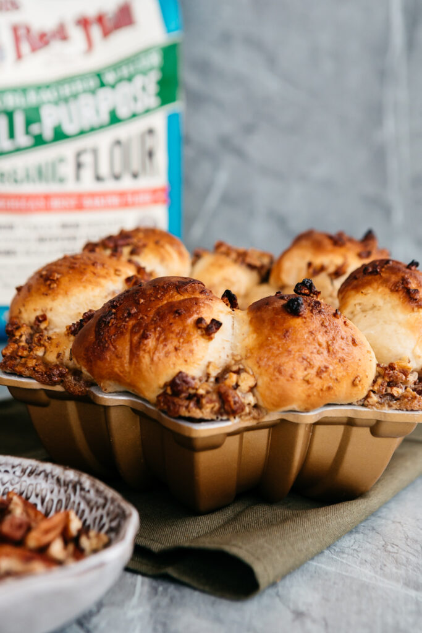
Operator: How much is the distance from the spot at (x=194, y=348) to the toasted pecan nut seen at (x=47, y=531) (cm)? Digits only.
Robot: 13
Operator: The toasted pecan nut seen at (x=47, y=531) is how far from the camera (cm)? Digits only.
Robot: 48
Operator: Estimate how far the spot at (x=228, y=420) lies from the spot at (x=254, y=433) in the physical scene. (Unit: cm) Digits only.
Robot: 4
